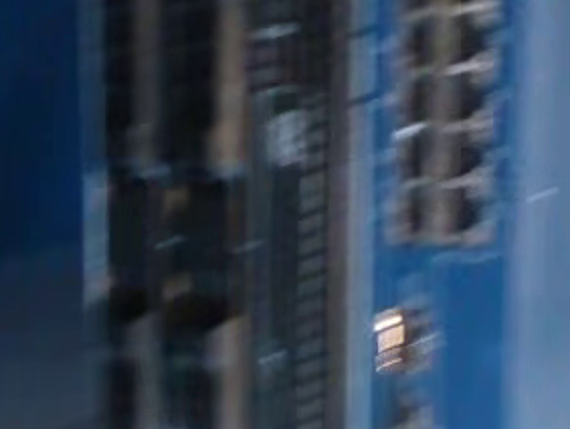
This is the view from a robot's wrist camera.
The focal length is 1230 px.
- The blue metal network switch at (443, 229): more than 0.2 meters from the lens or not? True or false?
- true
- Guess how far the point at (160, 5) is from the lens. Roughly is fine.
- ~0.35 meters
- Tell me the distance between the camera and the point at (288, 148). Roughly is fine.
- ~0.35 meters
